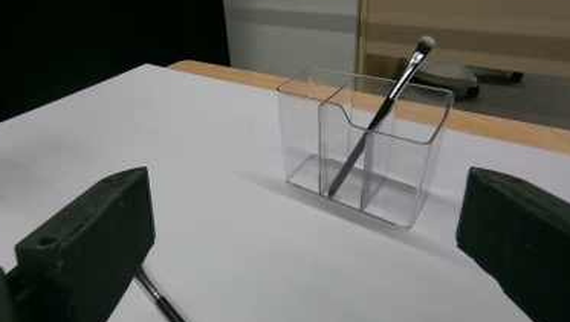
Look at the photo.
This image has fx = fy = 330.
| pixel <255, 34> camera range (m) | 1.732 |
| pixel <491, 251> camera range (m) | 0.084 |
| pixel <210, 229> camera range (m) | 0.287 |
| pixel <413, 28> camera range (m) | 1.347 |
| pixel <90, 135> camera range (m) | 0.441 |
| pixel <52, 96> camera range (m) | 1.099 |
